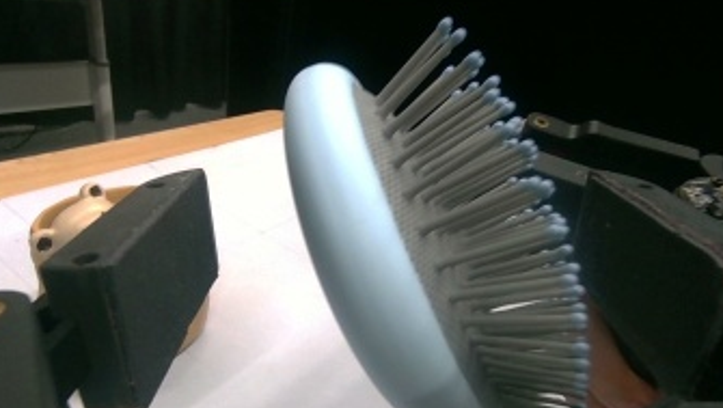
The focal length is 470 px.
What depth does the camera see the brush at (x=370, y=260) at in m?

about 0.063 m

Find the distance between the spot at pixel (x=1, y=208) and the camera. (in m)

about 0.346 m

How far away from the viewer does the spot at pixel (x=691, y=240) sit in m?

about 0.080 m

Tell me: the spot at pixel (x=676, y=214) or the spot at pixel (x=85, y=113), which is nearer the camera?

the spot at pixel (x=676, y=214)

